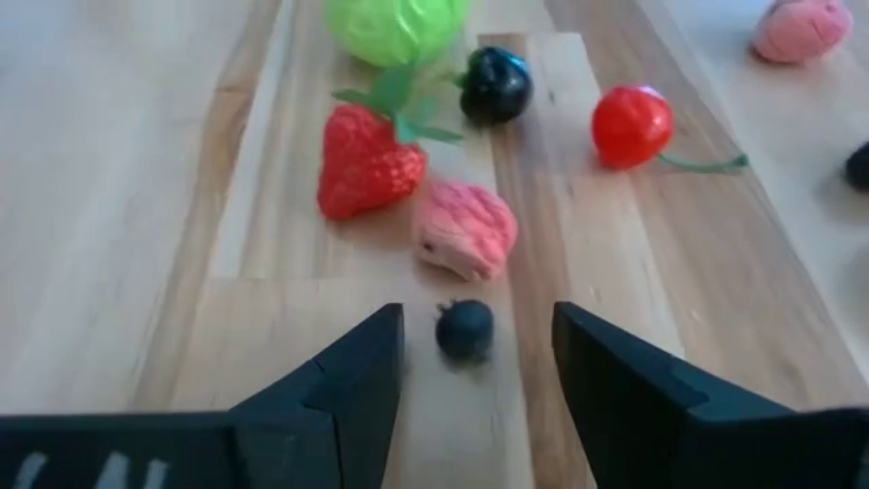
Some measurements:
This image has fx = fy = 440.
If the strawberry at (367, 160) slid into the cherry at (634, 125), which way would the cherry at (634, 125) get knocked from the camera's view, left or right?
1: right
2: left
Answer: 1
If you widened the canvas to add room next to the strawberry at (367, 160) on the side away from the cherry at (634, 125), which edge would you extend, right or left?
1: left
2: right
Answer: 1
